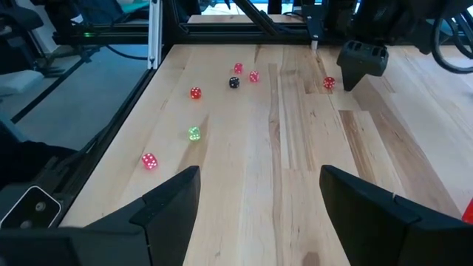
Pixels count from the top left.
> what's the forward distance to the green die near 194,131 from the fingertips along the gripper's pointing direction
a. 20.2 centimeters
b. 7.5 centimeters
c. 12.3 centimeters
a
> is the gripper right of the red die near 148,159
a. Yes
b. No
a
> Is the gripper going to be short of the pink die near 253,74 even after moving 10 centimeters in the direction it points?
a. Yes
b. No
a
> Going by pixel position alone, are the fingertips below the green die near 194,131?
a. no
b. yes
b
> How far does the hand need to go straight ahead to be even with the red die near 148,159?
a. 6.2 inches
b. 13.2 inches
a
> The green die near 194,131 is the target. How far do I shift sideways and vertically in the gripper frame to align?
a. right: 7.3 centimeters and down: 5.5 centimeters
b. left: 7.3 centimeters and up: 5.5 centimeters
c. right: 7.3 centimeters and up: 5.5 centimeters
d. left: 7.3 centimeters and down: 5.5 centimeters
d
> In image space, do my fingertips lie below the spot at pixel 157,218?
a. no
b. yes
a
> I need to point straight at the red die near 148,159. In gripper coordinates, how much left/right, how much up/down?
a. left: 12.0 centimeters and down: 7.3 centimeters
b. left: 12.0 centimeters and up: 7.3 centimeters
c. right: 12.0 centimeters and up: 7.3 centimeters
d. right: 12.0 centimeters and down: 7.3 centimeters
a
